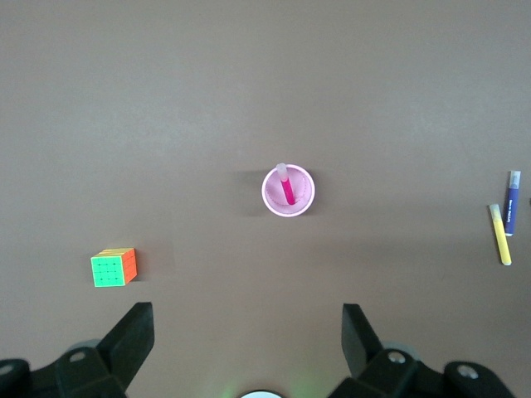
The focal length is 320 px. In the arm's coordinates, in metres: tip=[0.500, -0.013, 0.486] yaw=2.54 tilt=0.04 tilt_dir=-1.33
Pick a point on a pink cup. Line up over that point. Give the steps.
Pink cup: at (301, 205)
Spot straight below the gripper: (270, 218)
Error right in the picture: about 0.058 m
Error up in the picture: about 0.031 m
Picture right, in the arm's axes = (cos(yaw), sin(yaw)) = (cos(2.54), sin(2.54)) = (-0.824, 0.566)
Picture up, in the arm's axes = (-sin(yaw), cos(yaw)) = (-0.566, -0.824)
Move = error right * picture right + error up * picture up = 0.058 * (-0.824, 0.566) + 0.031 * (-0.566, -0.824) = (-0.065, 0.007) m
New position = tip + move = (0.500, -0.013) + (-0.065, 0.007) = (0.435, -0.006) m
Distance to move = sqrt((-0.065)^2 + 0.007^2) = 0.065 m
Lined up before the move (within 0.02 m)? 0.065 >= 0.02, so no
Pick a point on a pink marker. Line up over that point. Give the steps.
Pink marker: at (280, 167)
Spot straight below the gripper: (270, 218)
Error right in the picture: about 0.021 m
Error up in the picture: about 0.097 m
Picture right, in the arm's axes = (cos(yaw), sin(yaw)) = (cos(2.54), sin(2.54)) = (-0.824, 0.566)
Picture up, in the arm's axes = (-sin(yaw), cos(yaw)) = (-0.566, -0.824)
Move = error right * picture right + error up * picture up = 0.021 * (-0.824, 0.566) + 0.097 * (-0.566, -0.824) = (-0.072, -0.068) m
New position = tip + move = (0.500, -0.013) + (-0.072, -0.068) = (0.428, -0.081) m
Distance to move = sqrt((-0.072)^2 + (-0.068)^2) = 0.099 m
Lined up before the move (within 0.02 m)? 0.099 >= 0.02, so no
